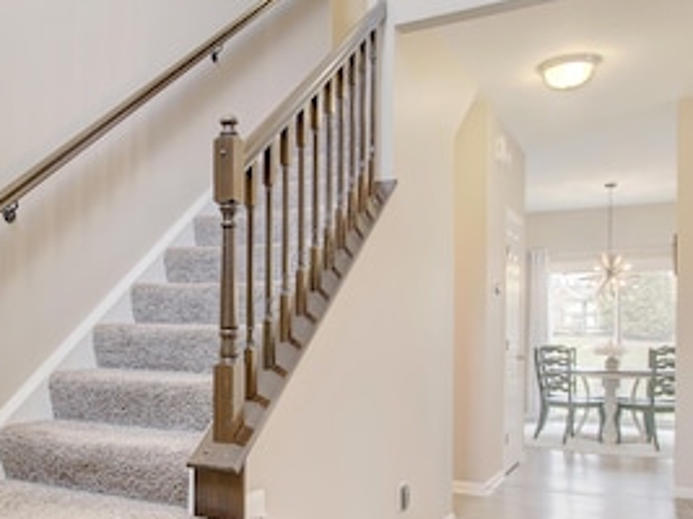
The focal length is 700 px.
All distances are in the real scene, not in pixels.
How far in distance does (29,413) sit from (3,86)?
1198 mm

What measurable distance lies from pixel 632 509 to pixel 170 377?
351cm

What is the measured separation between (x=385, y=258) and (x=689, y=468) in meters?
3.26

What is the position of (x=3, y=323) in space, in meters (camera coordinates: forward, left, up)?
(2.37, 1.25, -0.23)

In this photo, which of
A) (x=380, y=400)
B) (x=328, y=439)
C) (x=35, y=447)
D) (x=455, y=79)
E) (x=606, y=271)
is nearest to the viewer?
(x=35, y=447)

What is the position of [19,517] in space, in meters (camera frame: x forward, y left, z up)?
(1.80, 0.93, -0.73)

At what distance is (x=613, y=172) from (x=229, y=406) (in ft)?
22.5

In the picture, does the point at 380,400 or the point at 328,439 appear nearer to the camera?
the point at 328,439

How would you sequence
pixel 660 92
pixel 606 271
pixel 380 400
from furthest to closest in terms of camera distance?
pixel 606 271
pixel 660 92
pixel 380 400

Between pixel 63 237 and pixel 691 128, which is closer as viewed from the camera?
pixel 63 237

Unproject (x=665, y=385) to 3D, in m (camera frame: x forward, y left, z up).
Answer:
(8.46, -3.38, -1.45)

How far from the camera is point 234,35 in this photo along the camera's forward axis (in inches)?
150

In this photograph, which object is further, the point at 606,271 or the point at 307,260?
the point at 606,271

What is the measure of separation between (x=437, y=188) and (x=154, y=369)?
6.39ft

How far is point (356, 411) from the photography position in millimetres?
2878

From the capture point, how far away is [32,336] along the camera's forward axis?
8.18ft

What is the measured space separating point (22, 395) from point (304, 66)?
292 centimetres

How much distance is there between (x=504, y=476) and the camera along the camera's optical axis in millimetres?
5654

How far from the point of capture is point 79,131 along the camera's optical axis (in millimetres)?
2753

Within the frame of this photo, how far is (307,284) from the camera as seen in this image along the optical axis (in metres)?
2.60

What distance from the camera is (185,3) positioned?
11.6ft

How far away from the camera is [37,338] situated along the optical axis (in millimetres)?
2518

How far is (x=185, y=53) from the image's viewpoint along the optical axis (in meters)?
3.48
